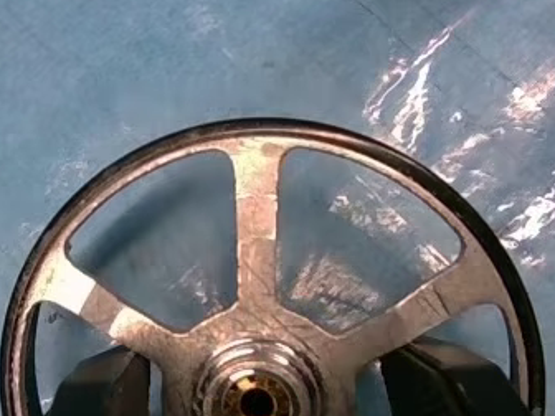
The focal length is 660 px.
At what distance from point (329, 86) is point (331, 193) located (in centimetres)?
2.3

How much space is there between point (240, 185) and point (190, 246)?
23mm

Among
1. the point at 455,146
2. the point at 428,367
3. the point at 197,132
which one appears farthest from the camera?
the point at 455,146

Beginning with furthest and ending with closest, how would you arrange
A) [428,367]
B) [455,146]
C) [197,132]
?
[455,146]
[197,132]
[428,367]

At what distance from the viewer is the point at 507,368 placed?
0.12 metres

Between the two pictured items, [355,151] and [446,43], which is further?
[446,43]

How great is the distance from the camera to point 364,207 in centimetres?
12.9

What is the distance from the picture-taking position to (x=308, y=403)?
0.10 metres

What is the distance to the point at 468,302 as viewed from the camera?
110 mm

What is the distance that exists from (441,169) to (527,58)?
32 mm

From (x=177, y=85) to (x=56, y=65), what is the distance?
0.087 ft

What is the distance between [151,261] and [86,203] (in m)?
0.02

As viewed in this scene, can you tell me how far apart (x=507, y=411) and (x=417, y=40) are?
3.45 inches

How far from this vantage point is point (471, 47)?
14.2 cm

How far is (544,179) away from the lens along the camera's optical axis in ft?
0.44

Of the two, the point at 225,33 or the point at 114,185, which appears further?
the point at 225,33

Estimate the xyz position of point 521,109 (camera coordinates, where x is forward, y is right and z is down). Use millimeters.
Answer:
(138, 48, -19)

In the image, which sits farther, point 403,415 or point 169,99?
point 169,99

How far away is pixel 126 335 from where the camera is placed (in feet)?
0.34

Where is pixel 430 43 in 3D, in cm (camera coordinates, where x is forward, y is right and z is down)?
(14.1, 3.1, -3.3)

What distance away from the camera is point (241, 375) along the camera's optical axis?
3.84 inches

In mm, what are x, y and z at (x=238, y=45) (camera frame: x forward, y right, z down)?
(138, -8, -33)

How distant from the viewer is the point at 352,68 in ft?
0.45
